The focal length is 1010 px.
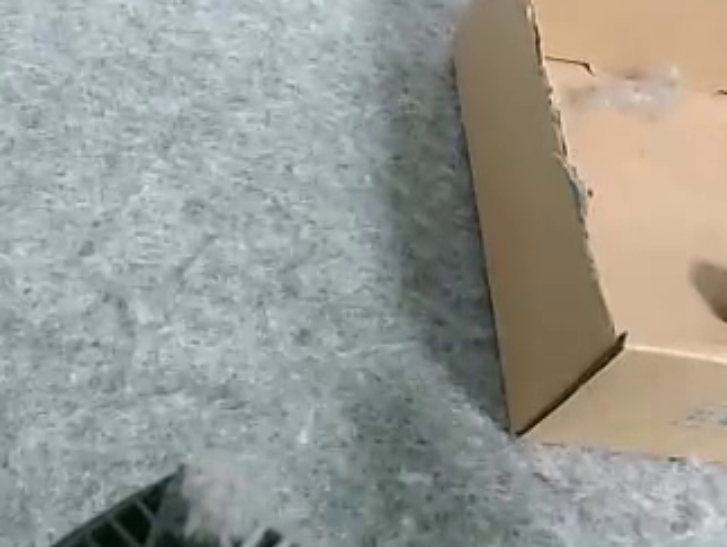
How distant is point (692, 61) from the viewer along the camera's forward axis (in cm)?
35.9

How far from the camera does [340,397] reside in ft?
0.818

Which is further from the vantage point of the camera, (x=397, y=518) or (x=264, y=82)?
(x=264, y=82)

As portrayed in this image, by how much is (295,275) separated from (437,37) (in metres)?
0.116

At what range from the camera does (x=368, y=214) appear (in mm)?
288

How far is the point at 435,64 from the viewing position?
33.5 cm

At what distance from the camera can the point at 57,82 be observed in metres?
0.279

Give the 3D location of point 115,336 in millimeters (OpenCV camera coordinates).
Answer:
(-59, 15, 238)

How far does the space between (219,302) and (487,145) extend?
0.095 metres

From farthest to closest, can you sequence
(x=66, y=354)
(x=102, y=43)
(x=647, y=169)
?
(x=647, y=169)
(x=102, y=43)
(x=66, y=354)

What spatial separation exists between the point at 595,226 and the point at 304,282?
0.318 feet

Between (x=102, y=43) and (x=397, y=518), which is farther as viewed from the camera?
(x=102, y=43)

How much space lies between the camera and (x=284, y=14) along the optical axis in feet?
1.068

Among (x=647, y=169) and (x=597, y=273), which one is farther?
(x=647, y=169)

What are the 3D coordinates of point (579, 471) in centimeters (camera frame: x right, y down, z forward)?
(5.4, 5.0, 25.9)

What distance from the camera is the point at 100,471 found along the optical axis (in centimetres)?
21.7

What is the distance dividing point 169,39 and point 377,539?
0.161 meters

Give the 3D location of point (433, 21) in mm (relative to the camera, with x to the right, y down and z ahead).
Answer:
(22, -83, 347)

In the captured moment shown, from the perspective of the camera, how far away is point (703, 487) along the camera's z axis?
26.9cm

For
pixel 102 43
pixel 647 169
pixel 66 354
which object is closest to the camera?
pixel 66 354

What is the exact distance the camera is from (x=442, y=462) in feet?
0.814

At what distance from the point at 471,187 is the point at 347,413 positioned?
9.1 centimetres

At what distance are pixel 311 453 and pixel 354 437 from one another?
0.040ft
